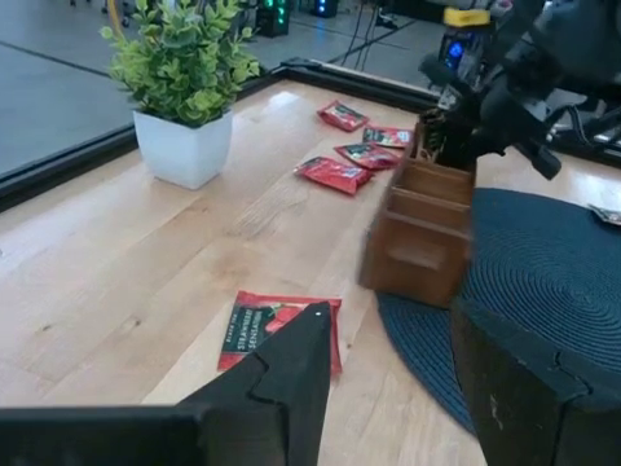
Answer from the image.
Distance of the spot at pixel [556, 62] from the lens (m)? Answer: 0.318
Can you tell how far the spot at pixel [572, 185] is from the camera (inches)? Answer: 21.5
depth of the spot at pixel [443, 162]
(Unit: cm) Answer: 44.0
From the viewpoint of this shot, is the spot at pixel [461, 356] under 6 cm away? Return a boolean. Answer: False
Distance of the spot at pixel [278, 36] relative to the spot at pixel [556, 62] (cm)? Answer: 473.1
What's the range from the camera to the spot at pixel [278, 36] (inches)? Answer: 180.3
